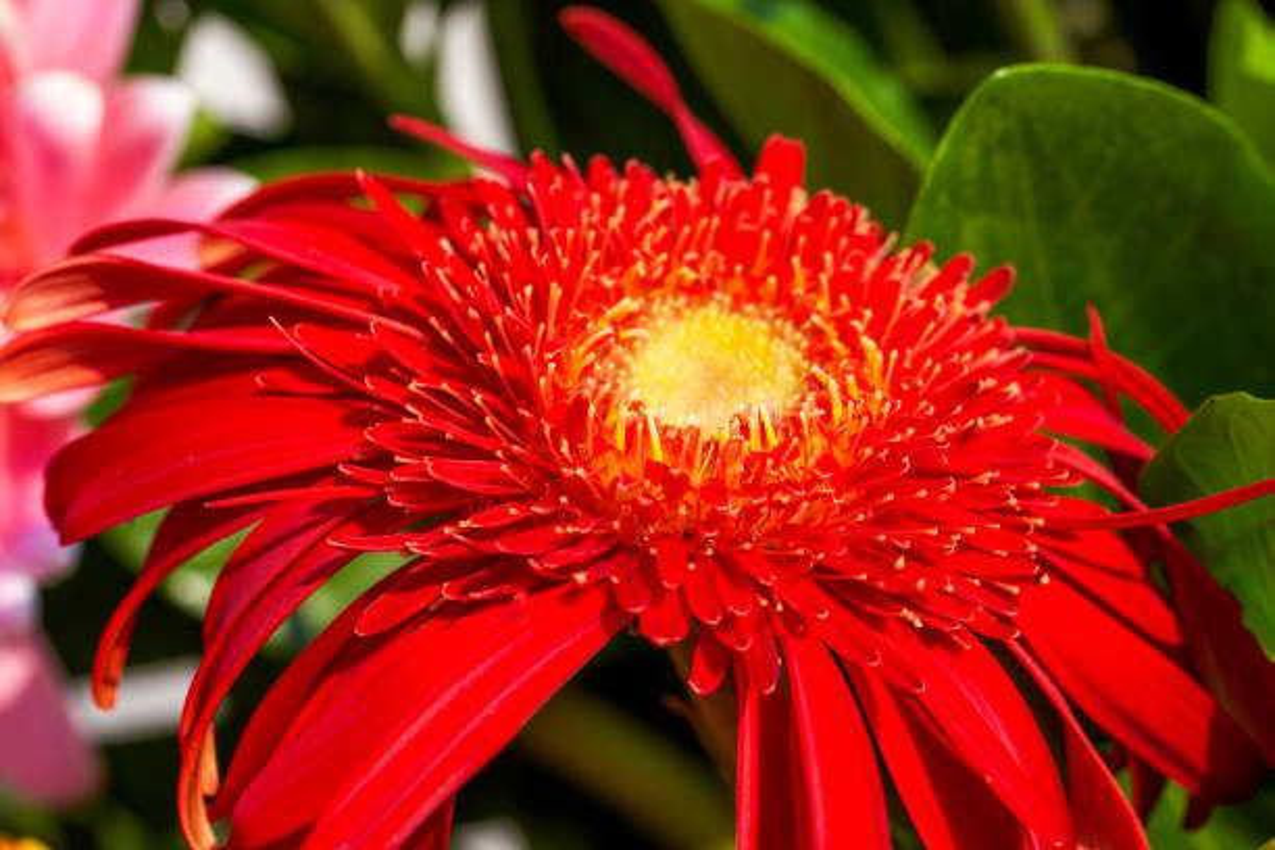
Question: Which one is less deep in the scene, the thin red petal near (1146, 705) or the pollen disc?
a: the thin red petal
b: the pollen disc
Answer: a: the thin red petal

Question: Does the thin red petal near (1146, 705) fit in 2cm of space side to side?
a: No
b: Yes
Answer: b: Yes

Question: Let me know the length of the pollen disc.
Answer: 1.6cm

